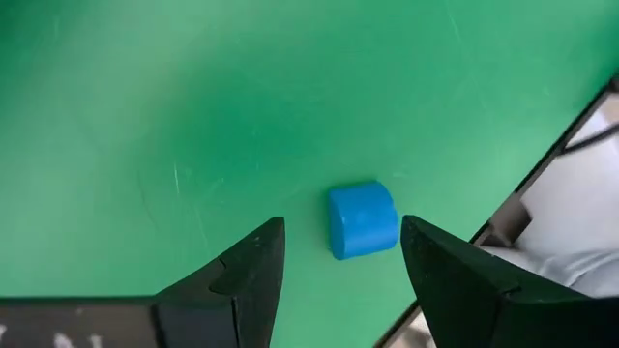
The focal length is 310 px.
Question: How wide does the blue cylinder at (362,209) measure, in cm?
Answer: 3.2 cm

